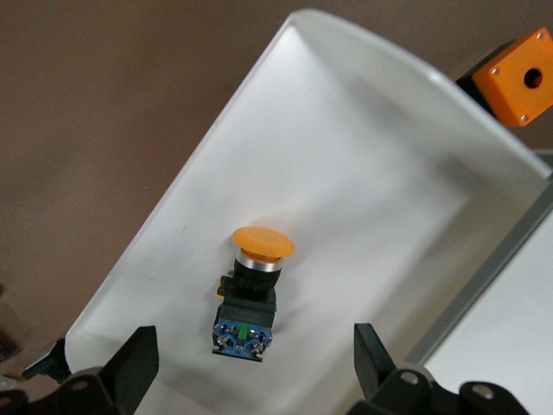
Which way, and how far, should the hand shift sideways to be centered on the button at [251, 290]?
0.5cm to the left, roughly.
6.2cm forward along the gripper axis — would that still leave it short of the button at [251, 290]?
No
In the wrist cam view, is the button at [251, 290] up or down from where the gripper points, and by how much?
Jog 0.6cm up.
